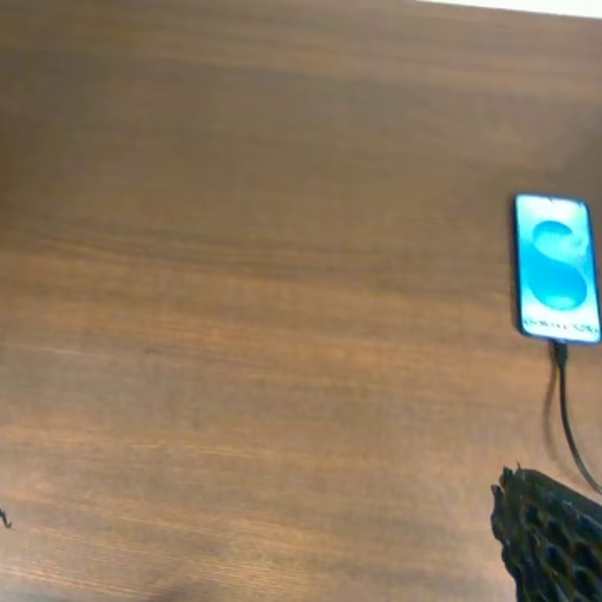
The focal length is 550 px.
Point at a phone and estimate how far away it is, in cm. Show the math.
Position in the image: (559, 306)
Endpoints: (517, 269), (595, 267)
Size in the image = sqrt((595 - 517)^2 + (269 - 267)^2) = 78 px
Physical size: about 8.0 cm
Distance = focal length * physical size / size in the image = 550 * 8.0 / 78 = 56.4 cm
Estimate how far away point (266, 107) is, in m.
0.62
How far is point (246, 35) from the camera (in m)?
0.66
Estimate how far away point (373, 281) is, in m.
0.53
